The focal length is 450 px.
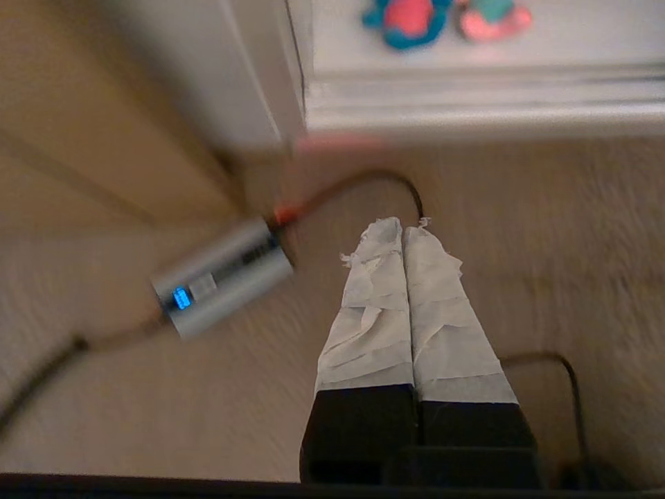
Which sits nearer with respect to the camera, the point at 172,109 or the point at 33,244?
the point at 172,109

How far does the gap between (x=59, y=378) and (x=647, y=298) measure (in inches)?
42.20

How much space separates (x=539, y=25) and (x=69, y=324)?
101.3 centimetres

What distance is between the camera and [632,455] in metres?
0.74

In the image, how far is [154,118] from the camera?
46.9 centimetres

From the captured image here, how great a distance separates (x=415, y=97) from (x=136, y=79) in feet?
1.67

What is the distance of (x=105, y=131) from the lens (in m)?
0.48

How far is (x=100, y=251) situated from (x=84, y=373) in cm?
22.3

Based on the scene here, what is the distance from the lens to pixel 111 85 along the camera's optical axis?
0.40 meters

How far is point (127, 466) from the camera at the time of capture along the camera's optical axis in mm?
780

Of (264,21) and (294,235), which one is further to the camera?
(294,235)

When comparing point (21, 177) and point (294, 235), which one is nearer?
point (21, 177)

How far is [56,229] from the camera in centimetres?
83.2

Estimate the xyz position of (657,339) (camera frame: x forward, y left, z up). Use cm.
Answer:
(77.7, -58.3, -16.2)

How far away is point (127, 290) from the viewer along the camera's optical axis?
84.4cm

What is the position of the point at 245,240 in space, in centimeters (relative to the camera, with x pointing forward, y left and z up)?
(79.6, 15.2, 1.5)

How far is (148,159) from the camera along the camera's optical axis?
55.8cm

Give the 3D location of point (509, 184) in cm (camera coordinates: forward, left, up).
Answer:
(84.3, -33.6, 12.3)

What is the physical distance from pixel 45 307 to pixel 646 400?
3.589 feet

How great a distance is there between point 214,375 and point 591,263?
715 millimetres

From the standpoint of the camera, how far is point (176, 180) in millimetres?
634
